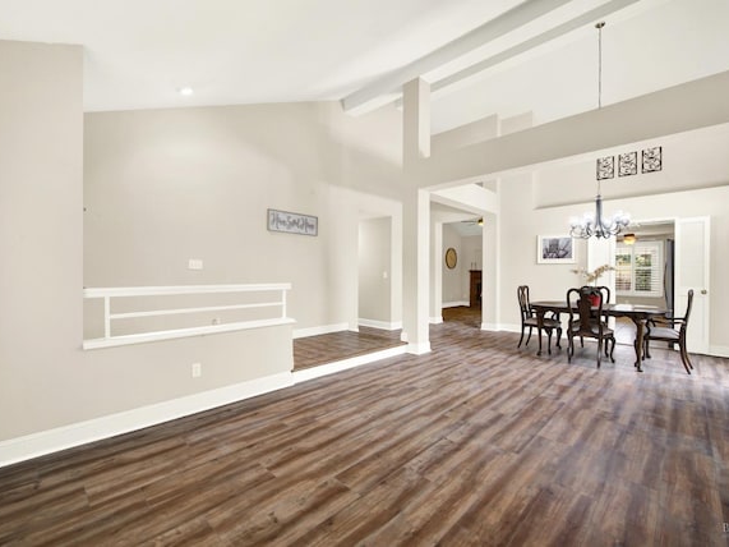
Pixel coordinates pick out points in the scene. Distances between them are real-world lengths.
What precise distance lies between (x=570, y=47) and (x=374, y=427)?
540 cm

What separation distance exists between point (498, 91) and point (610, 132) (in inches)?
122

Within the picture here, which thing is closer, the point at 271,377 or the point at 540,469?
the point at 540,469

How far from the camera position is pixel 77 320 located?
2.39 m

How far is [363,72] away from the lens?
4495mm

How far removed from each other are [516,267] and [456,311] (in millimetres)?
3609

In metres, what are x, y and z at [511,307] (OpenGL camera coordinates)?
(3.17, -0.73, -7.25)

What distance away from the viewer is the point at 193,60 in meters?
2.83

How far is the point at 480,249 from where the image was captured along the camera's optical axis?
12247 mm

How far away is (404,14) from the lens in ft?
10.4

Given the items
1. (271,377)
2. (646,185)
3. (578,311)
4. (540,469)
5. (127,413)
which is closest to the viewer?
(540,469)

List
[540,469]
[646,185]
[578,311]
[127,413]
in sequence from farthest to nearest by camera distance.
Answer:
[646,185], [578,311], [127,413], [540,469]

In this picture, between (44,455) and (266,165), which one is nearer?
(44,455)

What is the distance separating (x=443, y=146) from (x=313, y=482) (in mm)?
7720

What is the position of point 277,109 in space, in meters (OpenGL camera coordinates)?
(-1.36, 2.56, -5.13)

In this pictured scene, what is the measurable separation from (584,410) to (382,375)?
80.7 inches

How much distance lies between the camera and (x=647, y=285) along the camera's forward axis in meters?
9.64

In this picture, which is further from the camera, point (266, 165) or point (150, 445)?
point (266, 165)

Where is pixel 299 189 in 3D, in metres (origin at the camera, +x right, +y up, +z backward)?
(-1.08, 1.38, -5.44)

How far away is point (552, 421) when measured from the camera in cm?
288

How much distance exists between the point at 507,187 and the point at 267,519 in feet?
24.4

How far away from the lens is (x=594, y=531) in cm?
163

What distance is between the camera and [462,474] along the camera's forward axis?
6.83 feet
